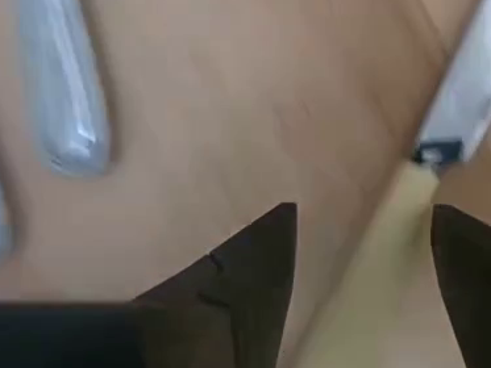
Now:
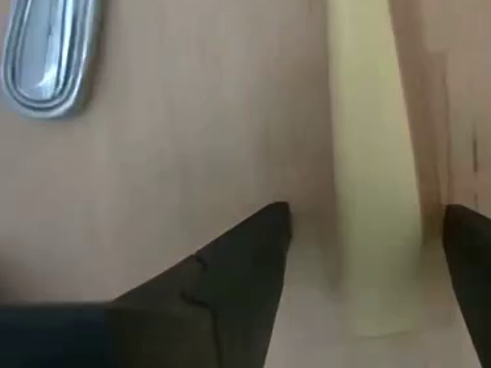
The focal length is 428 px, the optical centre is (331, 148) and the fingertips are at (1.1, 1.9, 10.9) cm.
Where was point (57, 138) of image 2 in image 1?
[102, 187]
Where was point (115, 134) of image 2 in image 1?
[150, 166]
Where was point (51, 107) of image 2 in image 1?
[91, 164]
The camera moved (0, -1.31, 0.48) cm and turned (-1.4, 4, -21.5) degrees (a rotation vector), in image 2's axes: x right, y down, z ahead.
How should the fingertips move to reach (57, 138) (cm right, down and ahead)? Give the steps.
Match in image 1: (102, 187)
Lens distortion: small
With the camera's turn undone = (102, 187) rotated by (1.4, -4, 21.5) degrees = (66, 82)
Disparity in y = 82 - 138 = -56 px
Pixels from centre = 82 - 148 = -66 px
Depth = (focal length * move down - pixels from centre * move ahead) / disparity = (428 * (-1.31) - (-66) * 0.48) / (-56) = (-560.68 - (-31.68)) / (-56) = -529 / (-56) = 9.4 cm
Right of the camera = (x - centre x) * depth / focal length = (57 - 331) * 9.4 / 428 = -6.0 cm
Down from the camera = (y - centre y) * depth / focal length = (138 - 148) * 9.4 / 428 = -0.2 cm
Offset = (right, down, depth) - fingertips = (-6.0, -0.2, 9.4) - (1.1, 1.9, 10.9) = (-7.1, -2.1, -1.5) cm
Would the fingertips close on that exact spot? no
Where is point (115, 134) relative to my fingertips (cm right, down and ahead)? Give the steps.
Match in image 1: (150, 166)
Lens distortion: small
With the camera's turn undone = (150, 166) rotated by (1.4, -4, 21.5) degrees = (122, 81)
Disparity in y = 81 - 134 = -53 px
Pixels from centre = 81 - 148 = -67 px
Depth = (focal length * move down - pixels from centre * move ahead) / disparity = (428 * (-1.31) - (-67) * 0.48) / (-53) = (-560.68 - (-32.16)) / (-53) = -528.52 / (-53) = 10.0 cm
Right of the camera = (x - centre x) * depth / focal length = (115 - 331) * 10.0 / 428 = -5.0 cm
Down from the camera = (y - centre y) * depth / focal length = (134 - 148) * 10.0 / 428 = -0.3 cm
Offset = (right, down, depth) - fingertips = (-5.0, -0.3, 10.0) - (1.1, 1.9, 10.9) = (-6.1, -2.2, -0.9) cm
Would the fingertips close on that exact spot? no
